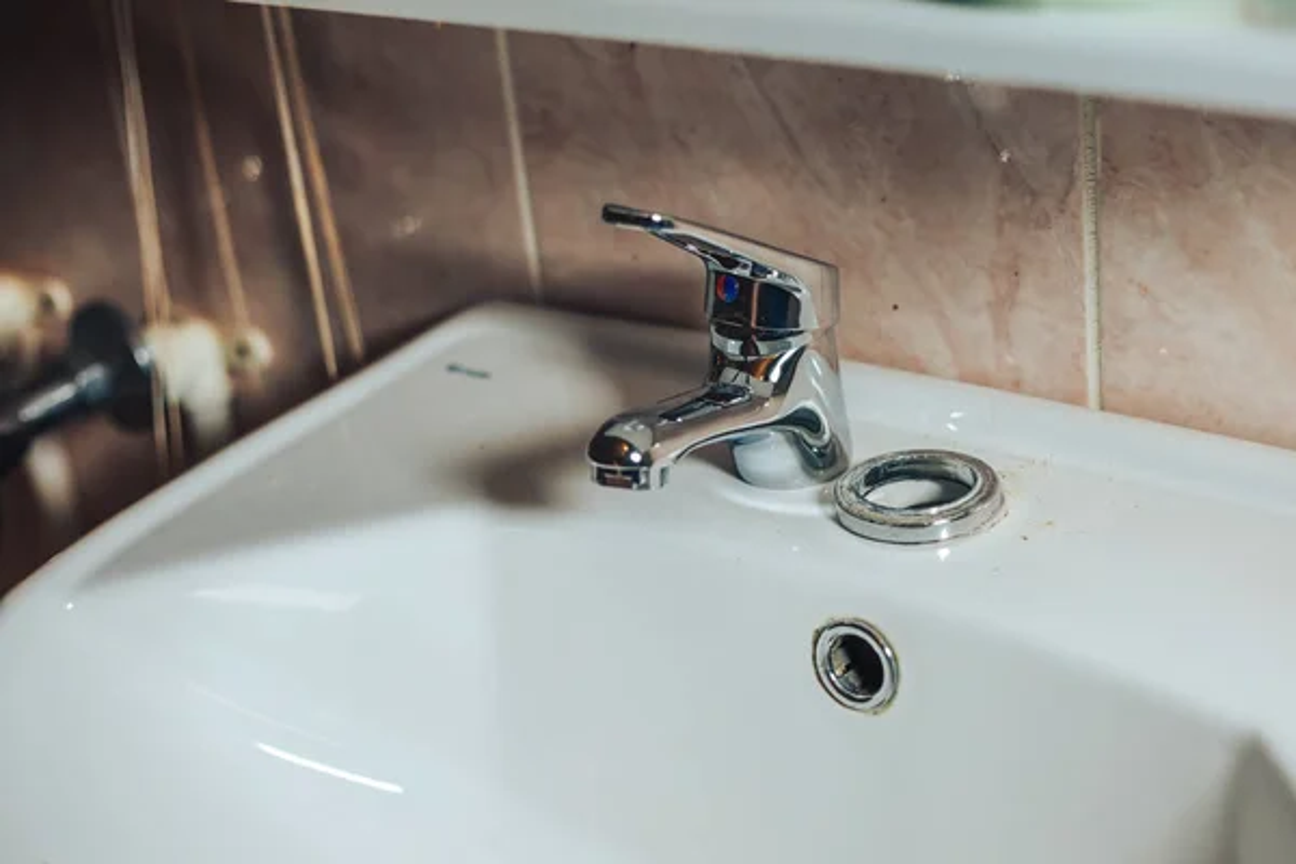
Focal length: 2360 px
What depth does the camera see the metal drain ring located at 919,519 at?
About 0.917 m

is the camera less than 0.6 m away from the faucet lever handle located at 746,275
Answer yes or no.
No

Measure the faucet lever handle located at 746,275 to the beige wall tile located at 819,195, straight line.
About 0.106 m

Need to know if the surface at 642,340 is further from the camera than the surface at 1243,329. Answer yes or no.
Yes

